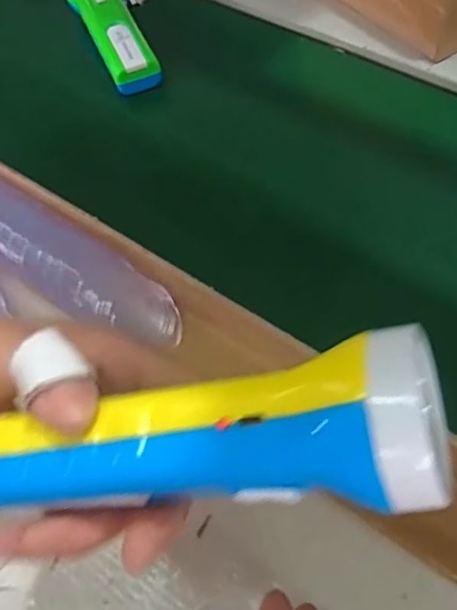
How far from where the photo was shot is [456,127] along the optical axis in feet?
1.53

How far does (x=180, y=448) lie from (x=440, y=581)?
19.3 centimetres

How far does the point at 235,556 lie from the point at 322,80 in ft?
1.30

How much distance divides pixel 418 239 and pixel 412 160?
79 mm

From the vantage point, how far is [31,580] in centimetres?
33.9

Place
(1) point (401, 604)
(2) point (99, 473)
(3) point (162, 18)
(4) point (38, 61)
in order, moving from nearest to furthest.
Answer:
(2) point (99, 473) → (1) point (401, 604) → (3) point (162, 18) → (4) point (38, 61)

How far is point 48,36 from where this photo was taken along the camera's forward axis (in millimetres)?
905

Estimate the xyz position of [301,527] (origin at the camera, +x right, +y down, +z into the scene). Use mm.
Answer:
(41, 120, 328)

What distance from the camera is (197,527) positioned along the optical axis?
33.8 centimetres

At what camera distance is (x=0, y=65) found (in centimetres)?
95.4

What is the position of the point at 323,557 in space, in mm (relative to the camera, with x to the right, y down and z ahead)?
(51, 132, 320)

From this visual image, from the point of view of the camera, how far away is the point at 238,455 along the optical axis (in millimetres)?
186

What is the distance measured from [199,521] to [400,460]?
194 millimetres

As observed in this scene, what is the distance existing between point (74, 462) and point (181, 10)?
21.98 inches

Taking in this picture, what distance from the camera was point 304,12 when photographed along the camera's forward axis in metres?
0.59

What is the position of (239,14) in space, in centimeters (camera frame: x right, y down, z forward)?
(1.2, -31.2, 61.2)

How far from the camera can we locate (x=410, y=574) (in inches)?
12.16

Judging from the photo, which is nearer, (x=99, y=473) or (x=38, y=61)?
(x=99, y=473)

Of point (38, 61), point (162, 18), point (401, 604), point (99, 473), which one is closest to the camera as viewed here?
point (99, 473)

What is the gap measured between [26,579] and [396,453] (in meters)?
0.25

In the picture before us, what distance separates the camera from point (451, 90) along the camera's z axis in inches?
19.53
